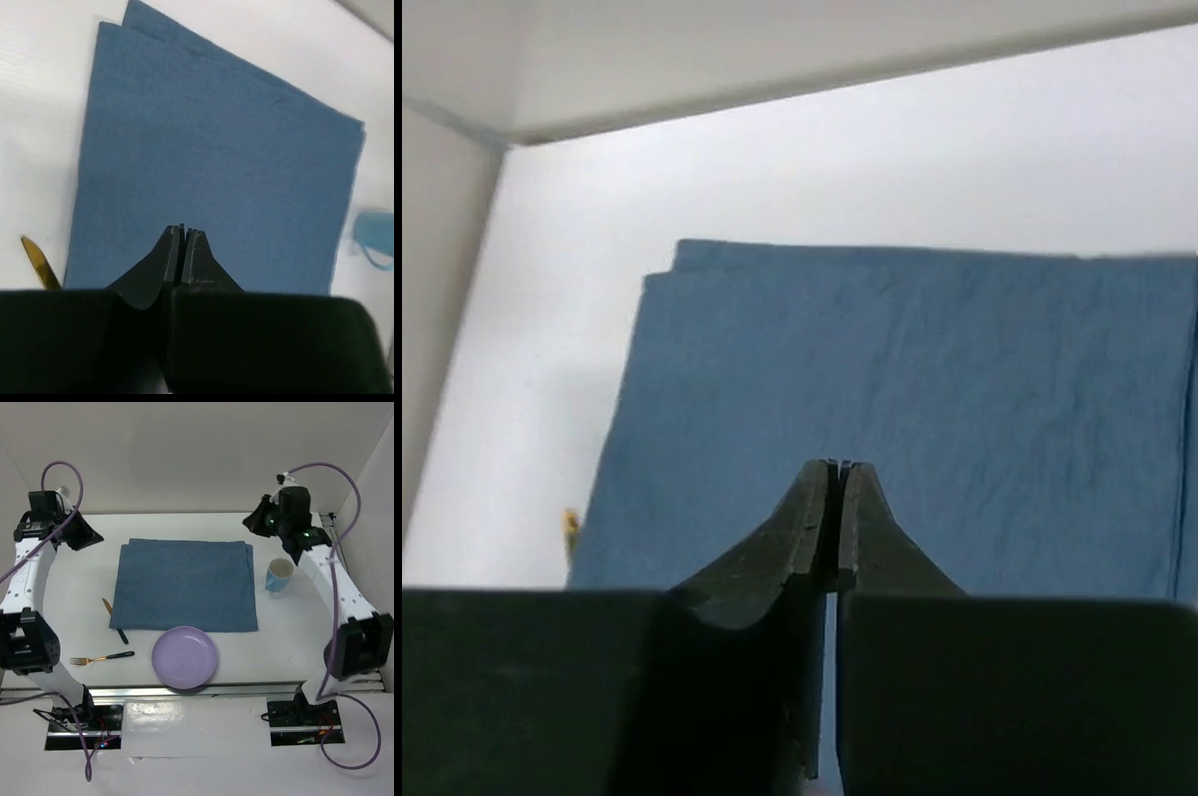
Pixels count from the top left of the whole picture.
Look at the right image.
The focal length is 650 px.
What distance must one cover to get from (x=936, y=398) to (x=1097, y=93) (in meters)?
0.23

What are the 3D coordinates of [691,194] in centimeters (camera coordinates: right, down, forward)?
(-10.2, -19.3, 62.9)

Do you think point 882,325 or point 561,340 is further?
point 561,340

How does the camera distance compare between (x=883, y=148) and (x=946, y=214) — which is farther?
(x=883, y=148)

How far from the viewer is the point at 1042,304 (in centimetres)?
40.9

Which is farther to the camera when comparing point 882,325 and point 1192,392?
point 882,325

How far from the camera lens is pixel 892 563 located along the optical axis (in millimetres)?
87

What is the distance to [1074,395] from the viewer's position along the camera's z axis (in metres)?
0.39

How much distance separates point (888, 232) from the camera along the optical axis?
1.609 ft

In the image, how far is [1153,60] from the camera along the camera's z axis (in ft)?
1.32

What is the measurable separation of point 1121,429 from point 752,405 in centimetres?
27.5

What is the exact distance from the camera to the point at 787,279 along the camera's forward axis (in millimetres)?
530

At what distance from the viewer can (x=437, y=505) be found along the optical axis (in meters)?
0.76

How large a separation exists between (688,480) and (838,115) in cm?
32.9

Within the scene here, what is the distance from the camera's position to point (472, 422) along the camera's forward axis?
75.3 centimetres

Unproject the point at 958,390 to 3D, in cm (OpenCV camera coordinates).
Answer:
(10.7, -0.5, 42.9)

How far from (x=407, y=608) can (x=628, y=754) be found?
0.045ft
